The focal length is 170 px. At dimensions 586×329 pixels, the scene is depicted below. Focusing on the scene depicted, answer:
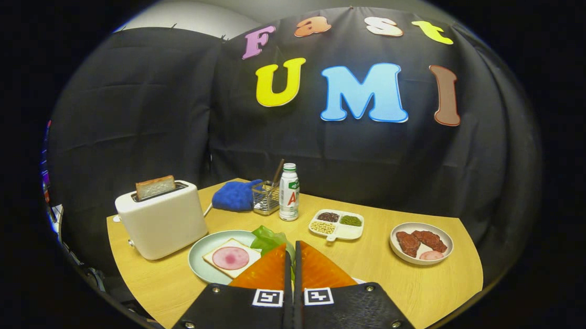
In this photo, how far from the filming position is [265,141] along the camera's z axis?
871 mm

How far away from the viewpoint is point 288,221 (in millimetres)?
525

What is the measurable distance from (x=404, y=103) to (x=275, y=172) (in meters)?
0.697

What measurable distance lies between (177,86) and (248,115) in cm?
61.9

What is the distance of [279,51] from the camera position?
2.490 ft

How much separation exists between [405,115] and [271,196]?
60.2 centimetres

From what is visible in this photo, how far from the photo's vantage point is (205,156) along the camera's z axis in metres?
1.165

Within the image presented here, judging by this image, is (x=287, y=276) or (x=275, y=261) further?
(x=275, y=261)

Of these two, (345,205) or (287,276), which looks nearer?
(287,276)

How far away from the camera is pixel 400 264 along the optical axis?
0.880ft

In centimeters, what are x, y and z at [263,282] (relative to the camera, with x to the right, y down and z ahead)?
(-1.8, 7.6, 7.4)

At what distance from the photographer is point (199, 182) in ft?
3.756

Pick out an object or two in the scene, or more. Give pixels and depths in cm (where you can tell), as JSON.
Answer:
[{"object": "ham-topped bread", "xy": [230, 258], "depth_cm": 29.9}, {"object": "leafy greens", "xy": [268, 238]}, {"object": "plate", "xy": [197, 255], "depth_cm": 29.1}, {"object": "toaster", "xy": [162, 220], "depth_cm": 27.5}]

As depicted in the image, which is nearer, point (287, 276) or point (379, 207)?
point (287, 276)

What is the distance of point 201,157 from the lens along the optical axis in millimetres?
1131

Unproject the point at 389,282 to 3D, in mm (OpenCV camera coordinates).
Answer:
(195, 267, 223)

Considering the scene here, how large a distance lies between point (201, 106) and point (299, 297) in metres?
1.327

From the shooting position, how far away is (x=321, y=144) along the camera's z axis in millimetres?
719
